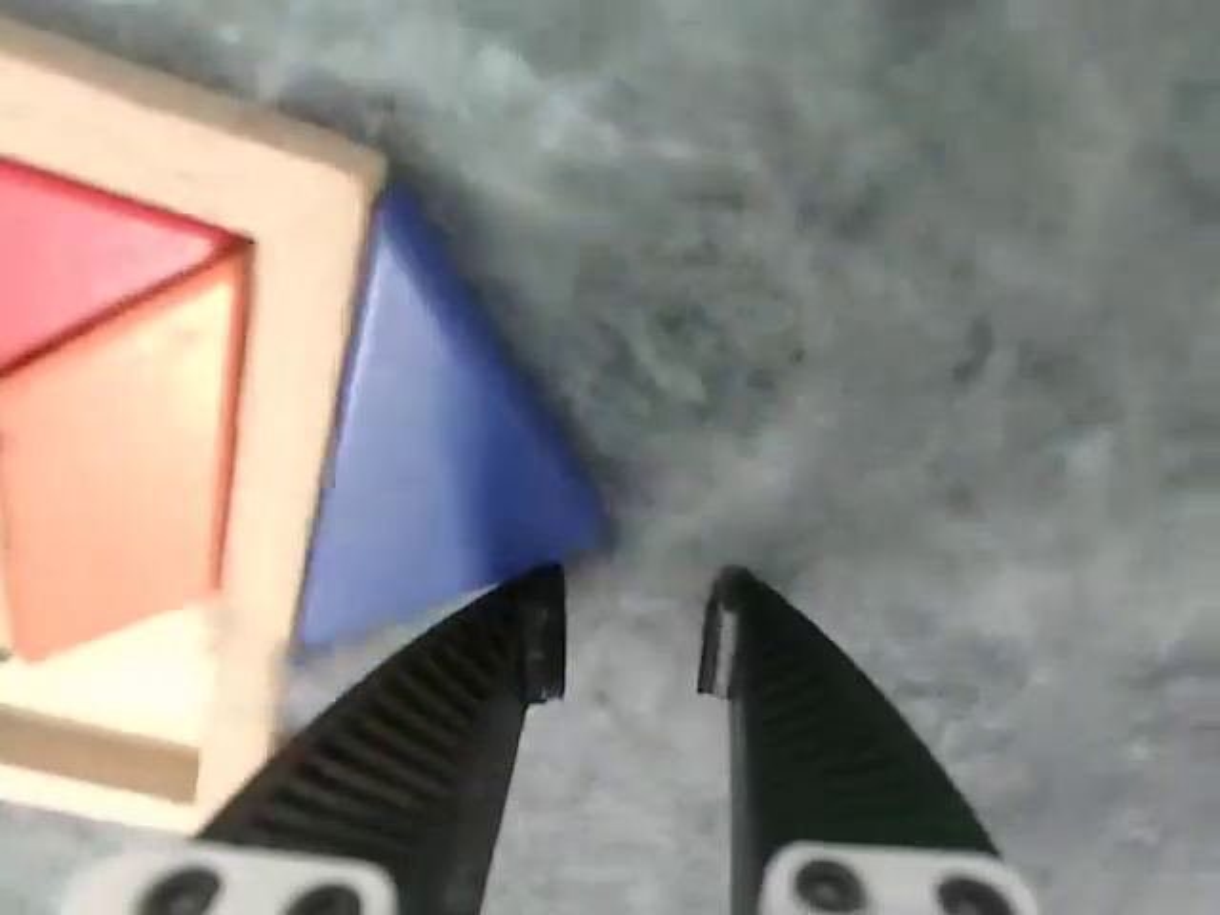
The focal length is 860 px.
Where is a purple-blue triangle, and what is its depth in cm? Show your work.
Position in the image: (454, 487)
Edges: (339, 415), (579, 461)
Apparent span = sqrt((579 - 339)^2 + (461 - 415)^2) = 244 px
True span: about 3.0 cm
Distance from the camera = focal length * true span / apparent span = 860 * 3.0 / 244 = 10.6 cm
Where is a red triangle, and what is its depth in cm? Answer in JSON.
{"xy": [82, 248], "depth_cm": 8.9}
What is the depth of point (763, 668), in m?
0.10
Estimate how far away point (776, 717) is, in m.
0.10
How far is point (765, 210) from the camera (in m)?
0.09
